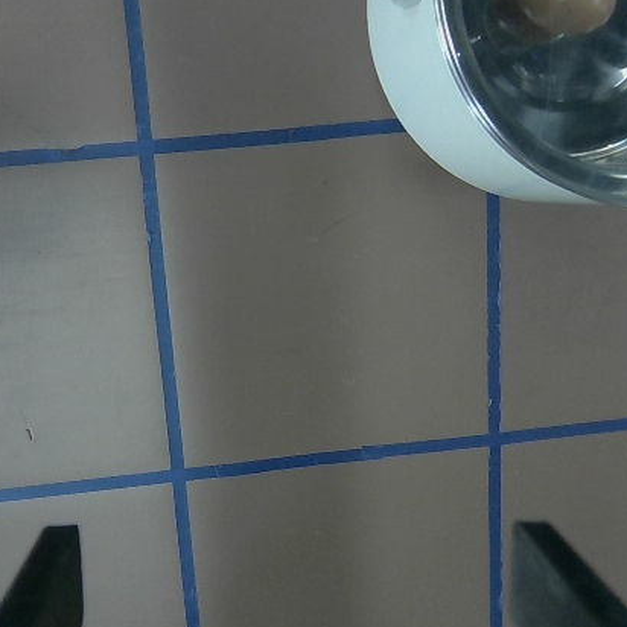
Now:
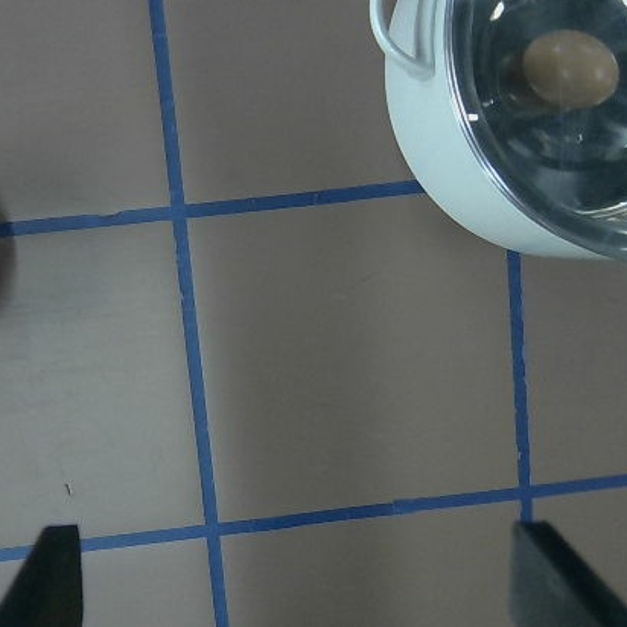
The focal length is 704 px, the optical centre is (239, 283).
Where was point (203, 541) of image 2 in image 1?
[168, 486]
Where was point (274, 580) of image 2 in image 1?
[241, 525]
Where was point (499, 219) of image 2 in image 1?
[482, 160]
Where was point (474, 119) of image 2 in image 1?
[460, 52]
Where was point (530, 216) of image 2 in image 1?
[515, 157]
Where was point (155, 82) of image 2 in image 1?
[121, 5]
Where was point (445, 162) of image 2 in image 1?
[427, 97]
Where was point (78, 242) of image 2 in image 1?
[38, 178]
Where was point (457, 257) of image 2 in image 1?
[435, 201]
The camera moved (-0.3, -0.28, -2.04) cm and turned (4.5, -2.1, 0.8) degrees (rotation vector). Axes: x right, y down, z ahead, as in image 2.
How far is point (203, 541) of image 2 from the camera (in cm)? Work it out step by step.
In image 1: (168, 486)
Lens distortion: small
Corrected for the turn = (168, 486) rotated by (-4.5, 2.1, -0.8) degrees = (196, 548)
Shift in x = 196 - 203 = -7 px, too small to triangulate
Depth ≈ 52.8 cm
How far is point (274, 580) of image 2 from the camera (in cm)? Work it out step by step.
In image 1: (241, 525)
Lens distortion: small
Corrected for the turn = (241, 525) rotated by (-4.5, 2.1, -0.8) degrees = (271, 589)
Shift in y = 589 - 580 = 9 px, too small to triangulate
Depth ≈ 53.4 cm
